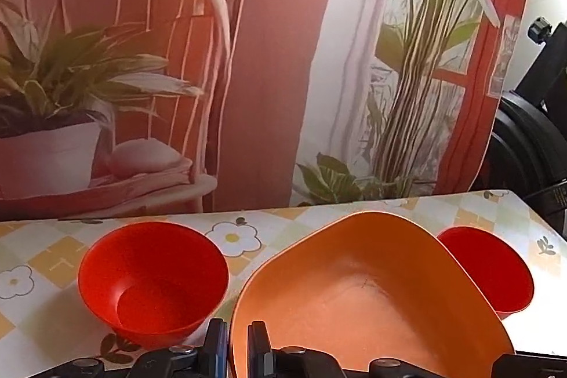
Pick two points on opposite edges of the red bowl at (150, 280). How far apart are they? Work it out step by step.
Real size ≈ 11.1 cm
Edges: (108, 325), (197, 232)
Apparent size = √((197 − 108)² + (325 − 232)²) = 129 px
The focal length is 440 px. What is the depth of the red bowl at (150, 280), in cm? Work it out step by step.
Distance = focal length × real size / apparent size = 440 × 11.1 / 129 = 37.9 cm
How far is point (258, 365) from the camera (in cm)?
11.0
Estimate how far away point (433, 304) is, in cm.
21.5
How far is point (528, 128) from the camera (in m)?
0.692
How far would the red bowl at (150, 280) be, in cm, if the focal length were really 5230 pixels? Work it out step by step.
Distance = focal length × real size / apparent size = 5230 × 11.1 / 129 = 450.0 cm
